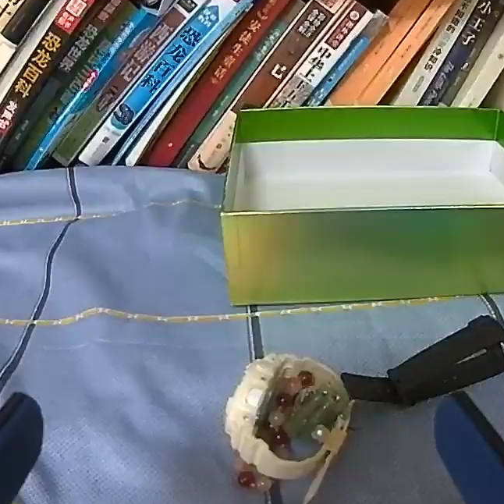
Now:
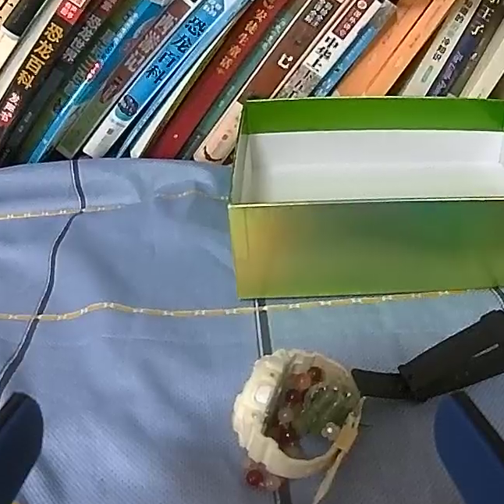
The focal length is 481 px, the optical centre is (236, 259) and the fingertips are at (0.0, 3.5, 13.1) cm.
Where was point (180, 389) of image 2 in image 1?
[173, 392]
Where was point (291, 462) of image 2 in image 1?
[281, 463]
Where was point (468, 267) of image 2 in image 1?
[457, 274]
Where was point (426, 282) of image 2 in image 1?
[415, 288]
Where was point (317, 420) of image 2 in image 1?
[307, 423]
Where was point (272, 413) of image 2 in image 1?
[263, 416]
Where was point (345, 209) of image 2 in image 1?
[336, 217]
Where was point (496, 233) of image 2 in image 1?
[485, 240]
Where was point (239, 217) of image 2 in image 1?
[232, 225]
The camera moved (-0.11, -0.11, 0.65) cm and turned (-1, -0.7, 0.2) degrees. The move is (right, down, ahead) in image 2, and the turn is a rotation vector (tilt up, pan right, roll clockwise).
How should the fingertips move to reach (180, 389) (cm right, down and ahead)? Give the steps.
In image 1: (173, 392)
Lens distortion: small
With the camera's turn undone = (173, 392) rotated by (1, 0.7, -0.2) degrees = (180, 383)
Disparity in y = 383 - 389 = -6 px, too small to triangulate
Depth ~ 26.4 cm
Right of the camera ~ -3.2 cm
Down from the camera ~ 7.3 cm
From the fingertips = (right, down, depth) - fingertips = (-3.2, 7.3, 26.4) - (0.0, 3.5, 13.1) = (-3.2, 3.8, 13.3) cm
Would closing now pinch that exact spot? no
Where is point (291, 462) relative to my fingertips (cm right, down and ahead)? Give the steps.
In image 1: (281, 463)
Lens distortion: too large to triangulate
Depth ~ 20.3 cm
Right of the camera ~ 2.5 cm
Down from the camera ~ 9.2 cm
From the fingertips = (right, down, depth) - fingertips = (2.5, 9.2, 20.3) - (0.0, 3.5, 13.1) = (2.5, 5.7, 7.2) cm
Would closing now pinch that exact spot? no
